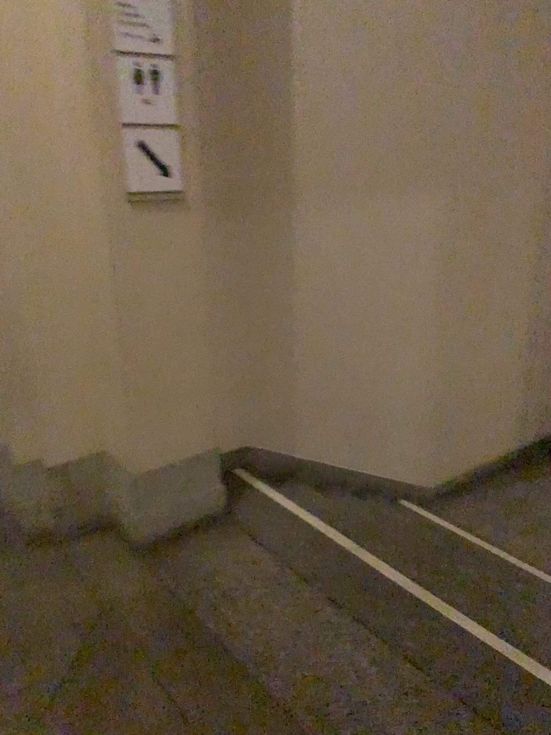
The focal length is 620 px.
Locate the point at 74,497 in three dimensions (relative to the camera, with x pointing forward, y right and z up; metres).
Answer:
(2.56, -0.84, -0.55)

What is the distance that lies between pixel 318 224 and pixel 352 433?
1.27 m

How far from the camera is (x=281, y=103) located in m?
2.84

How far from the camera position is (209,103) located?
261 cm

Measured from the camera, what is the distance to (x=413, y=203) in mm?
3523

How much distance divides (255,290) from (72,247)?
98 centimetres

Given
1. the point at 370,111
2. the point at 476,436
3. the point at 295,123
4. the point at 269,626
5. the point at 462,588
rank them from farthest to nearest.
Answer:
the point at 476,436, the point at 370,111, the point at 295,123, the point at 462,588, the point at 269,626

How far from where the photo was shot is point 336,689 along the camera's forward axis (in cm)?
181

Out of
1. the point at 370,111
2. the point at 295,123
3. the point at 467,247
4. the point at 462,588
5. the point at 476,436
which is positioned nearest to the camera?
the point at 462,588

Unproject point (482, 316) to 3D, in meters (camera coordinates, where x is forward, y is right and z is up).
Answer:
(4.20, 1.40, 0.34)

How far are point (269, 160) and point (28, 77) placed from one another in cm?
112

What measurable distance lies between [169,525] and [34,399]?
746mm

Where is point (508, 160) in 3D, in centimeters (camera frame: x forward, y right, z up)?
(395, 149, 131)

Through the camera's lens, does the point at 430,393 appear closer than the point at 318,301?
No

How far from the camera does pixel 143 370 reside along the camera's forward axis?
91.2 inches

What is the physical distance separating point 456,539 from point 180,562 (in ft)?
5.32

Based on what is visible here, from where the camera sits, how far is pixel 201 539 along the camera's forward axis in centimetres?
254

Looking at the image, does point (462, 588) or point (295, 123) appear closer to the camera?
point (462, 588)

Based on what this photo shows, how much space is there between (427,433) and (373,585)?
2010 millimetres

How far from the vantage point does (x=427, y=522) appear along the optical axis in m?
3.46

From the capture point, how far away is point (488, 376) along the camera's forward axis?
442 cm

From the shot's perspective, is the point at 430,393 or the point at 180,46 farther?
the point at 430,393

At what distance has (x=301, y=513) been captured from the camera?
2.69 m
